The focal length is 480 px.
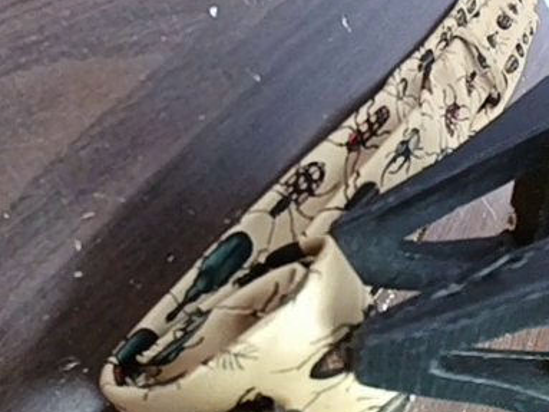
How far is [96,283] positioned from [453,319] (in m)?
0.08

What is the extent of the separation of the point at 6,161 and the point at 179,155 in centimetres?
4.7

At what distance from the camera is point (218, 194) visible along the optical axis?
0.14m

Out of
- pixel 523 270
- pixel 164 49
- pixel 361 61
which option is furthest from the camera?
pixel 361 61

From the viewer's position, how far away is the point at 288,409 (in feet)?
0.30

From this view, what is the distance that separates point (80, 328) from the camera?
0.342 ft

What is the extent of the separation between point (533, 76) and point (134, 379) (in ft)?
1.22

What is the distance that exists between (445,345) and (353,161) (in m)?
0.09

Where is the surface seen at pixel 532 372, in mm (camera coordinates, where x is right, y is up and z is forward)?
(57, -37, 92)

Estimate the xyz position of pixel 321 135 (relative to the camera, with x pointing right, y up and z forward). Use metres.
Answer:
(0.017, 0.025, 0.167)

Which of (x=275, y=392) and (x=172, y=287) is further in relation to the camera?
(x=172, y=287)

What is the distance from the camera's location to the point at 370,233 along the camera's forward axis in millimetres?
111

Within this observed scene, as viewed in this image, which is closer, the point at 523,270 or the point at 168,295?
the point at 523,270

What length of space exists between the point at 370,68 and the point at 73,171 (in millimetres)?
132

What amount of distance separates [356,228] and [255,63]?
71 mm

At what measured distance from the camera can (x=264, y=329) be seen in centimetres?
8.7

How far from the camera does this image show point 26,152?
0.10 meters

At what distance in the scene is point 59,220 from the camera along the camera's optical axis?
10.6cm

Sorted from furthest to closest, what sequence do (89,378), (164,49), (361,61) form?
(361,61), (164,49), (89,378)

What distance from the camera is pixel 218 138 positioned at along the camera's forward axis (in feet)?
0.46

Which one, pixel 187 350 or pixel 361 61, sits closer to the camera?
pixel 187 350

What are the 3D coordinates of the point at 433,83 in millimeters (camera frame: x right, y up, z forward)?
(75, 56, 213)

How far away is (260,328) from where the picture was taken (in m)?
0.09
